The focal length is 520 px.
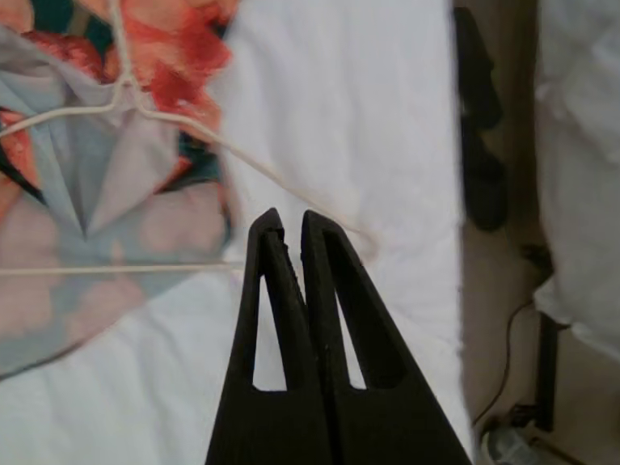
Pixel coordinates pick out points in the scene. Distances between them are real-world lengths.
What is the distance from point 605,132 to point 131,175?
688 millimetres

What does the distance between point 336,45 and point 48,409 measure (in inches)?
12.88

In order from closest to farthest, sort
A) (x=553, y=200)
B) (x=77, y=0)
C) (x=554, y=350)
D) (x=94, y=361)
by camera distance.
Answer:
(x=77, y=0) < (x=94, y=361) < (x=553, y=200) < (x=554, y=350)

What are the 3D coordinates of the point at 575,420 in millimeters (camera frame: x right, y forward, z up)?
(708, 1471, -508)

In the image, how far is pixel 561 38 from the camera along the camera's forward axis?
85.6 cm

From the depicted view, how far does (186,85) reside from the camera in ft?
1.04

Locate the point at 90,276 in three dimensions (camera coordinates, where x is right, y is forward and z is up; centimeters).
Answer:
(-14.5, 33.1, -2.9)

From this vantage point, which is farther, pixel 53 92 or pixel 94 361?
pixel 94 361

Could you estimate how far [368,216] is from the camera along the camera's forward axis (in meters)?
0.42

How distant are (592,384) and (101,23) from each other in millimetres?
1566

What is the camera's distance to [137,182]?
314 millimetres

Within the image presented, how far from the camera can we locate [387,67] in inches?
16.49

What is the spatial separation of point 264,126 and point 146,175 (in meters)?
0.10

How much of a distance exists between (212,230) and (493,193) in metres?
0.99

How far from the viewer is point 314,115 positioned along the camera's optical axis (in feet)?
1.29

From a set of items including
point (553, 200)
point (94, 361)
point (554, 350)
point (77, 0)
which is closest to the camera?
point (77, 0)

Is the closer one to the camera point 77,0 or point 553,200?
point 77,0

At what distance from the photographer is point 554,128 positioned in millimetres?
886

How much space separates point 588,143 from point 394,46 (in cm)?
53.9

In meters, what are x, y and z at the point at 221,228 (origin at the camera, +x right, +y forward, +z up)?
(-0.063, 0.365, 0.003)

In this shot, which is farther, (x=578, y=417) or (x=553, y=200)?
(x=578, y=417)

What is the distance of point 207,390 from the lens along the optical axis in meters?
0.38

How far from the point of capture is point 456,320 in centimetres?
49.0
